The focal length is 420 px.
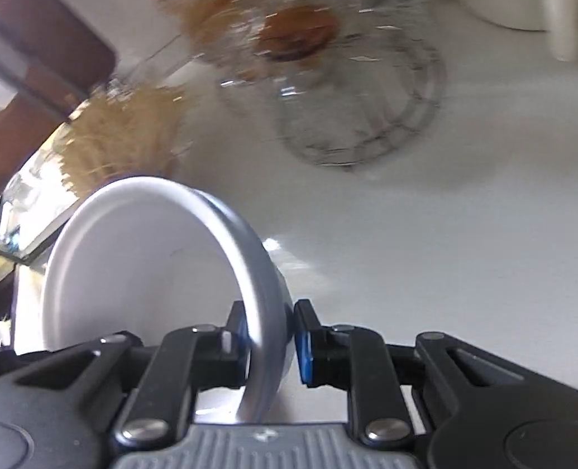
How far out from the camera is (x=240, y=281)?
0.373ft

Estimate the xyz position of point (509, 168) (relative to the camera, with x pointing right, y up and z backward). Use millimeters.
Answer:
(168, 48, -279)

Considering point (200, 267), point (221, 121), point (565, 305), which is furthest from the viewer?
point (221, 121)

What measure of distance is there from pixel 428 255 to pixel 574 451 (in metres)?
0.252

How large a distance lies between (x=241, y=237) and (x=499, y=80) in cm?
30.1

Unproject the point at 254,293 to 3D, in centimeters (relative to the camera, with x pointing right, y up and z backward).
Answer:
(-0.9, -1.6, -11.2)

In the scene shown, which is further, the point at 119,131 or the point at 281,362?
the point at 119,131

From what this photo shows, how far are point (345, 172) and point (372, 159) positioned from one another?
2.7 cm

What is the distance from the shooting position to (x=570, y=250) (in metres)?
0.236

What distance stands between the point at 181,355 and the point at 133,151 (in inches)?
12.81

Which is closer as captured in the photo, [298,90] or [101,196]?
[101,196]

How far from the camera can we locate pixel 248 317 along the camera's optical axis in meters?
0.111

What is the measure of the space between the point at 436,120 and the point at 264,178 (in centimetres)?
16.9

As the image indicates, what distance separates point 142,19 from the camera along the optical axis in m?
0.468

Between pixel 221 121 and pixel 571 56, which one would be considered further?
pixel 221 121

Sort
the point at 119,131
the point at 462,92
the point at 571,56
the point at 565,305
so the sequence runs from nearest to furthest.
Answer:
the point at 565,305 → the point at 571,56 → the point at 462,92 → the point at 119,131

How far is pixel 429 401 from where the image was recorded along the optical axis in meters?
0.078

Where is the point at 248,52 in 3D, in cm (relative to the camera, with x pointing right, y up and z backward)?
(-2.9, 13.6, -28.6)

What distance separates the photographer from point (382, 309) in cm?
29.1

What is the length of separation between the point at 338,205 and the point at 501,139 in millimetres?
147

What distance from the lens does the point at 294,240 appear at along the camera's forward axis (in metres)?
0.350

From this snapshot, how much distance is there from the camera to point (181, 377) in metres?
0.073

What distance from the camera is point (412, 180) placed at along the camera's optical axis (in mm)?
316
